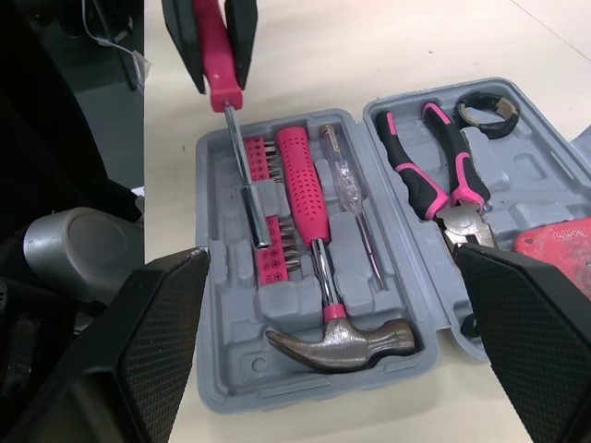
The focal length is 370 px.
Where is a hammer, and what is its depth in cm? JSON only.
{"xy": [347, 348], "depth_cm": 18.2}
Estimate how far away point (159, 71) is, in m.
0.370
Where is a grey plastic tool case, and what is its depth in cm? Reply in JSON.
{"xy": [536, 177], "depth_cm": 23.4}
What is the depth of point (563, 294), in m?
0.065
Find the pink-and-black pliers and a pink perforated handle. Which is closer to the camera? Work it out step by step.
Pink-and-black pliers: at (463, 225), depth ≈ 21.3 cm
Pink perforated handle: at (305, 191), depth ≈ 23.5 cm
Depths: 21.3 < 23.5
Answer: pink-and-black pliers
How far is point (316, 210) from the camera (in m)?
0.226
